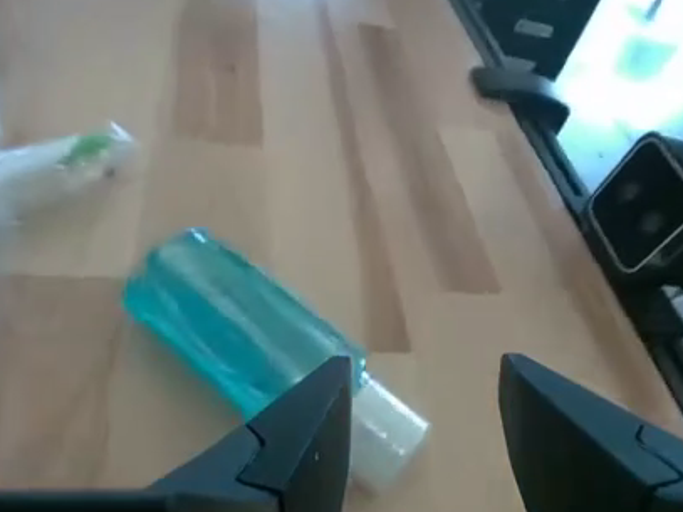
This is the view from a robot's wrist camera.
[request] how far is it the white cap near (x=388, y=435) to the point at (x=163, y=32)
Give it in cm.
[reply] 23.2cm
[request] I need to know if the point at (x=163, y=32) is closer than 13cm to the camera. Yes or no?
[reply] No
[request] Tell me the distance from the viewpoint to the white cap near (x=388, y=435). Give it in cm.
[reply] 13.2cm
